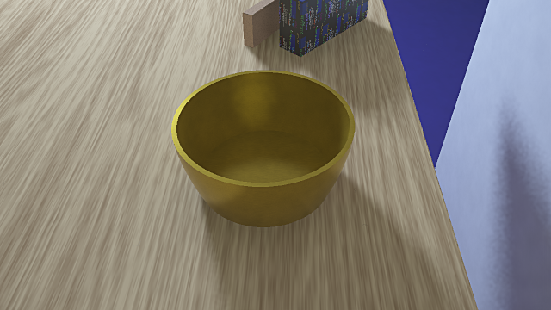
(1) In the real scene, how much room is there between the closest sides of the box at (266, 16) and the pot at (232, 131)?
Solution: Around 7.1 inches.
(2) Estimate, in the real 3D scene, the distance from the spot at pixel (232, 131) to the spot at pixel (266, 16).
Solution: Around 9.4 inches.
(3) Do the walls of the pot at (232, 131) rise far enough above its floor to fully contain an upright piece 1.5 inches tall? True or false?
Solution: True.
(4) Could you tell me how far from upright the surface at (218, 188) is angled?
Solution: Around 7°.
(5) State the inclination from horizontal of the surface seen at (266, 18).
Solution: Around 90°.
